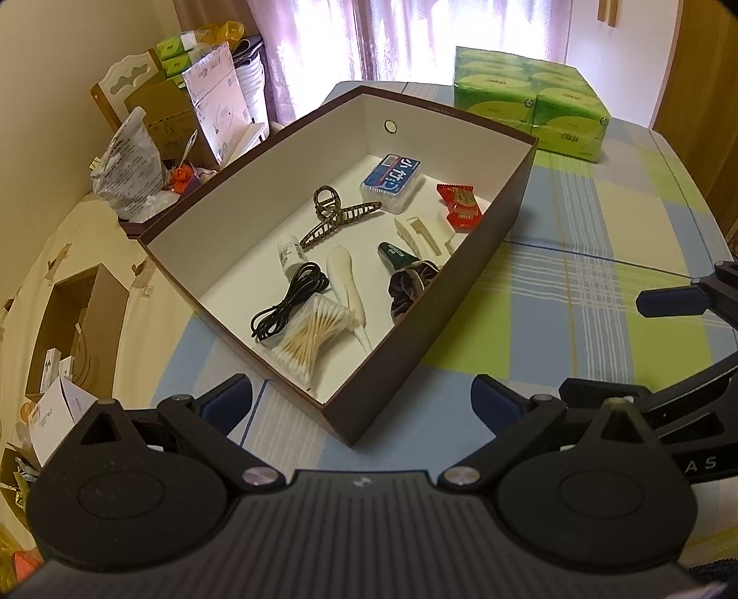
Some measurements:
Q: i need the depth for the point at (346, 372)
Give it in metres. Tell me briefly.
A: The camera sees the point at (346, 372) at a depth of 0.305 metres.
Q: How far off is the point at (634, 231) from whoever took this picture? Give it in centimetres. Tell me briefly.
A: The estimated depth of the point at (634, 231) from the camera is 36.9 centimetres.
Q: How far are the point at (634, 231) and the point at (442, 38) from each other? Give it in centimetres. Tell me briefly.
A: The distance separating the point at (634, 231) and the point at (442, 38) is roughly 127.6 centimetres.
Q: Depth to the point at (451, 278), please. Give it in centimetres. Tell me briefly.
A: The point at (451, 278) appears at a camera distance of 25.3 centimetres.
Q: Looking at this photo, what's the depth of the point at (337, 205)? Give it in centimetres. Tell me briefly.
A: Along the camera's viewing axis, the point at (337, 205) is 40.1 centimetres out.
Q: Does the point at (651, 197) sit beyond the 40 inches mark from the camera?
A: No
